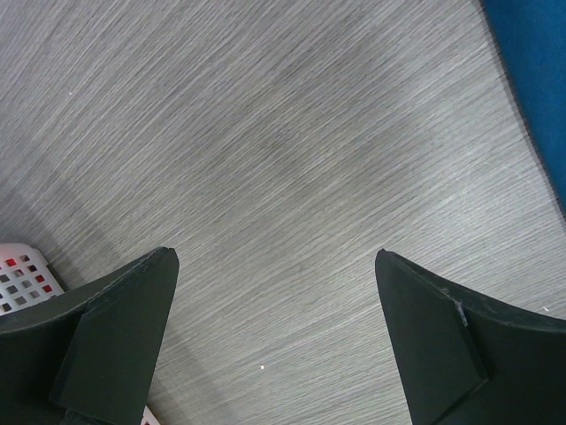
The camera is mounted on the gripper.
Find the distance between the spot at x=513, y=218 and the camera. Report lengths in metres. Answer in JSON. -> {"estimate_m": 0.204}
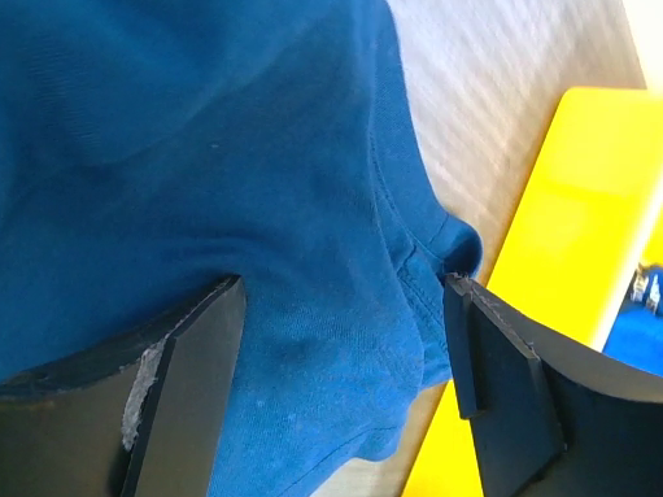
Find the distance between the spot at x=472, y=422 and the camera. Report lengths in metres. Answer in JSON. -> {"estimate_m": 0.120}
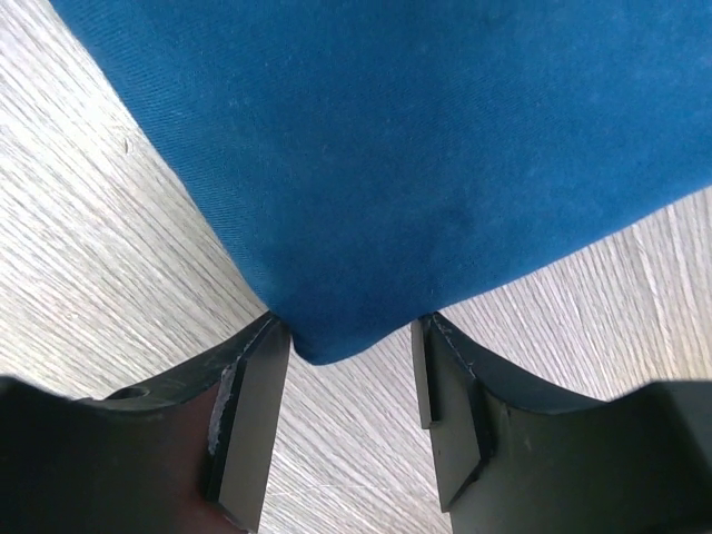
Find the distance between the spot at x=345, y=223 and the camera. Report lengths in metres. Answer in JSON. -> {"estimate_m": 0.116}
